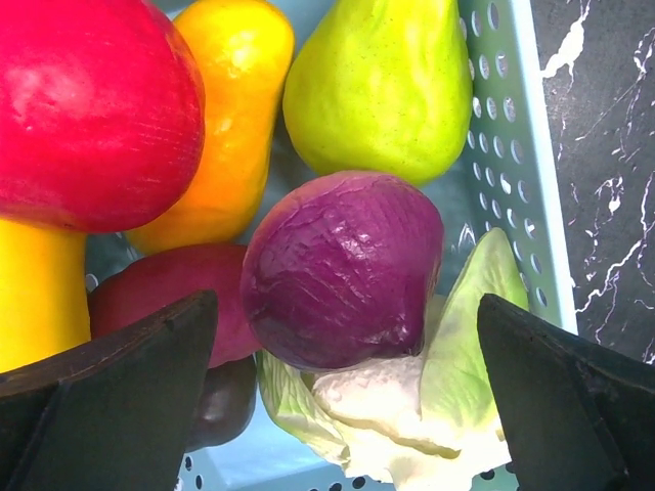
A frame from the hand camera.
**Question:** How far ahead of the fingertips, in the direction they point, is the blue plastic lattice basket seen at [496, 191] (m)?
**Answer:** 0.054 m

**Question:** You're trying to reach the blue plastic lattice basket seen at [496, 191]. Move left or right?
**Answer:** right

